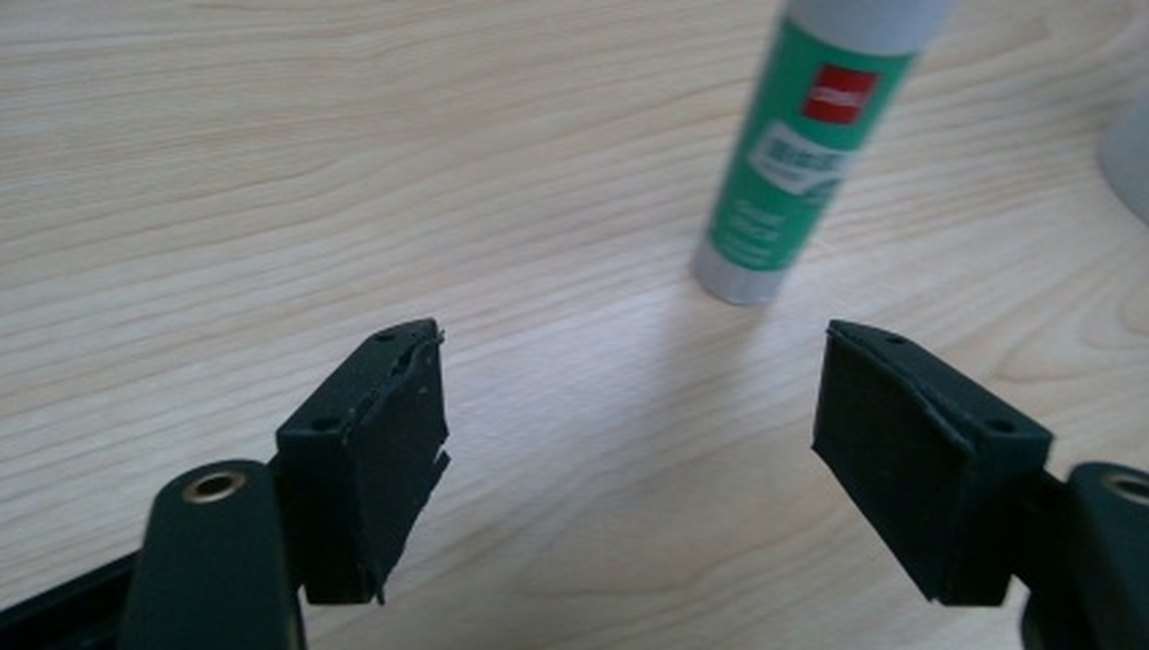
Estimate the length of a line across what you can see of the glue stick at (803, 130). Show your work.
Real span ≈ 2.3 cm
Opposite edges: (752, 99), (852, 160)
Span in pixels = √((852 − 752)² + (160 − 99)²) = 117 px
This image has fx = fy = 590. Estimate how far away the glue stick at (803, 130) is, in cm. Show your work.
Depth = focal length × real span ÷ span in pixels = 590 × 2.3 ÷ 117 = 11.6 cm
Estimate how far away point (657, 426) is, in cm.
13.5
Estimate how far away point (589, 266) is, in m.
0.159
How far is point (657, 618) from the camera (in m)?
0.113
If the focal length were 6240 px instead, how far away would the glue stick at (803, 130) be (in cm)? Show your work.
Depth = focal length × real span ÷ span in pixels = 6240 × 2.3 ÷ 117 = 122.7 cm
